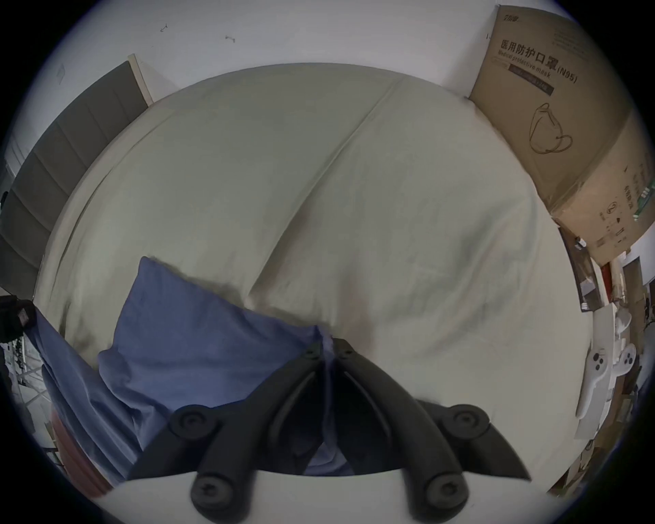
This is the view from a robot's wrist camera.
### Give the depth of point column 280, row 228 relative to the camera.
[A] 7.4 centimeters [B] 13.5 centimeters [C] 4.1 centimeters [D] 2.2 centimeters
B

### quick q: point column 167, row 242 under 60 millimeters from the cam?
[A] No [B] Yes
A

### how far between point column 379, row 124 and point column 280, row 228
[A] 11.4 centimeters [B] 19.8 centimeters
B

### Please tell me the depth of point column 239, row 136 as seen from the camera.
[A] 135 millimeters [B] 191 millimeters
B

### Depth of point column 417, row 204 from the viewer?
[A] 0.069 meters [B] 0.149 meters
B

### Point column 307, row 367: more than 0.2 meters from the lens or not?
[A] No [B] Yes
A

